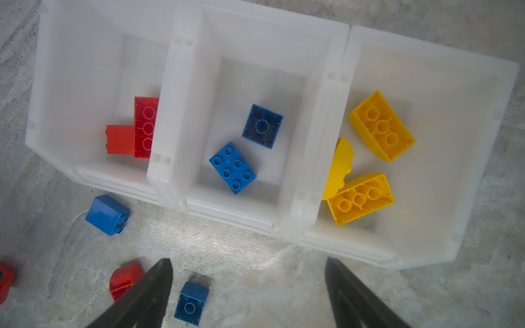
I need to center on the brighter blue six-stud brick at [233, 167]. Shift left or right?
left
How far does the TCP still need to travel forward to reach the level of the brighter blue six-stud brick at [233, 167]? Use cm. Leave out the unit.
11.9
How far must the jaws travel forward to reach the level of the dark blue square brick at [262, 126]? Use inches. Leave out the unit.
4.6
